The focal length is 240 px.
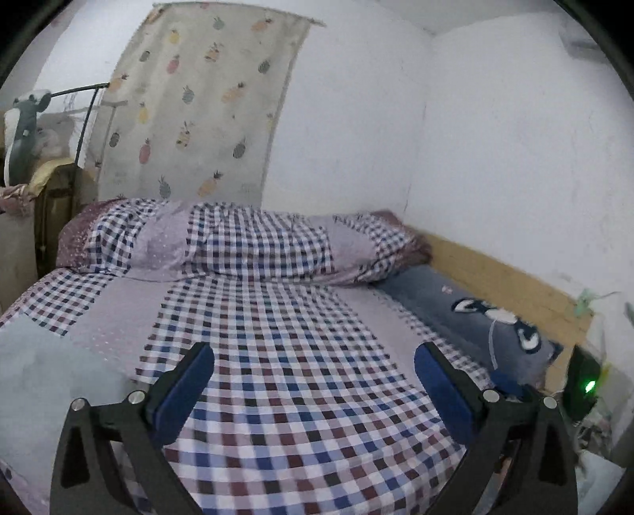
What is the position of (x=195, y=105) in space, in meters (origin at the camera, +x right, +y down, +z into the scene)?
(-0.673, -0.981, 1.057)

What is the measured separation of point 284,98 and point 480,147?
1.26 m

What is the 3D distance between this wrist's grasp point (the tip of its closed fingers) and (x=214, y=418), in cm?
40.0

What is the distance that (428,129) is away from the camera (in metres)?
1.50

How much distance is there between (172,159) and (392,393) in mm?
1530

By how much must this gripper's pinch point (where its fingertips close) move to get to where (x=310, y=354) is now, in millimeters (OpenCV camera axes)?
(-2, 195, 543)

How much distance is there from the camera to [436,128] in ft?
4.71

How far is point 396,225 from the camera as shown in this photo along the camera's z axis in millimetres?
1362

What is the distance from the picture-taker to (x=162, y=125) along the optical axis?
103.3 cm

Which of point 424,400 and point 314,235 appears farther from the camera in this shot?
point 314,235

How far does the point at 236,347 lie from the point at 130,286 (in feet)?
1.63

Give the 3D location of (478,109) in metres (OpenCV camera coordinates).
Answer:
(1.117, -1.099, 1.067)

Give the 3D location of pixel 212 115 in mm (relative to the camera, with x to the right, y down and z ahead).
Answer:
(-573, -922, 1120)

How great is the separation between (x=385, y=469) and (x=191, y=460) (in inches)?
14.01

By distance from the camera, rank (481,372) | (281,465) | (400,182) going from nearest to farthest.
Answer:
(281,465)
(481,372)
(400,182)

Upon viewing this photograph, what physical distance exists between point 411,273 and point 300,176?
886 millimetres

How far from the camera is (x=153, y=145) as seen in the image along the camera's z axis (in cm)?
106.3

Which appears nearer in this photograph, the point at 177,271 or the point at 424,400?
the point at 424,400

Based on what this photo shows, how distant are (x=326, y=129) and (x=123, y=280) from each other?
1396 millimetres

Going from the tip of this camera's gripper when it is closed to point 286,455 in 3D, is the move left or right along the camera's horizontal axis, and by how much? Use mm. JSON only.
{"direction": "left", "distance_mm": 44}

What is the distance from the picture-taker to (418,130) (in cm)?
154.7

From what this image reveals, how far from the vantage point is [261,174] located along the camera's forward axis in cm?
136.2

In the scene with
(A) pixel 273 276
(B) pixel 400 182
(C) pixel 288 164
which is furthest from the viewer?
(B) pixel 400 182

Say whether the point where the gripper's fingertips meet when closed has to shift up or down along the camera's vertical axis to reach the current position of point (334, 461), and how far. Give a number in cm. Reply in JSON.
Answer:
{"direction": "down", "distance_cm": 31.4}

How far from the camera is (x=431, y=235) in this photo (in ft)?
4.76

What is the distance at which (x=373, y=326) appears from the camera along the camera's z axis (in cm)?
92.6

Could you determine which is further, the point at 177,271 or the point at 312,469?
the point at 177,271
